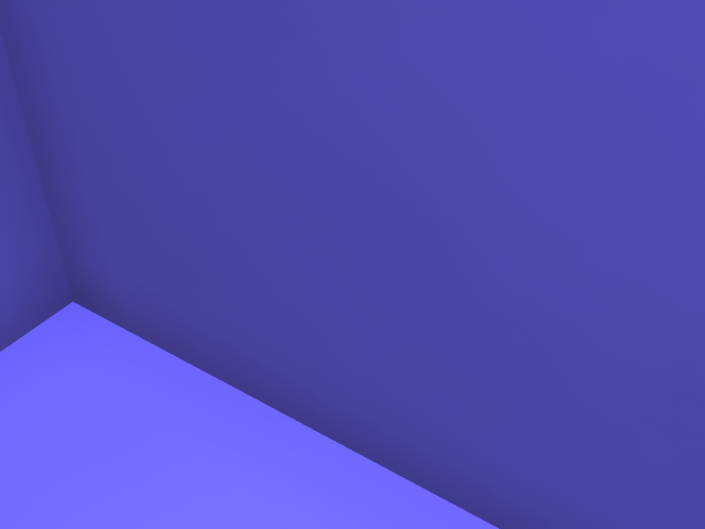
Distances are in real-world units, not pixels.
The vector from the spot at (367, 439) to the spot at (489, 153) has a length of 5.9 inches.
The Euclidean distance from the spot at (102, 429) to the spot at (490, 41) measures 9.4 inches.
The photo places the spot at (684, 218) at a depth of 8.6 inches.
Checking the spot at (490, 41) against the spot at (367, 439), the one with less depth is the spot at (490, 41).
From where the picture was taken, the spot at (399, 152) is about 10.3 inches away.
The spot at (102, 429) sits 14.6 inches from the camera.
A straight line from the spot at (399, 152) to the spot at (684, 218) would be 3.3 inches long.
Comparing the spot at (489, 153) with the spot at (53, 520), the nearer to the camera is the spot at (489, 153).
